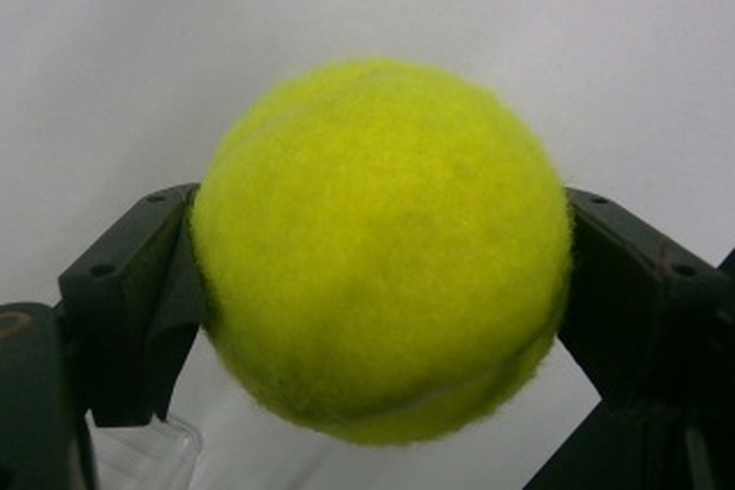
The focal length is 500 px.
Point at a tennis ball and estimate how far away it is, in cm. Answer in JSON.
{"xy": [382, 220], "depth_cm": 7.4}
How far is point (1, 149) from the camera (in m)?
0.157
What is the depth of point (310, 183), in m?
0.078
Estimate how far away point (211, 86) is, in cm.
16.0
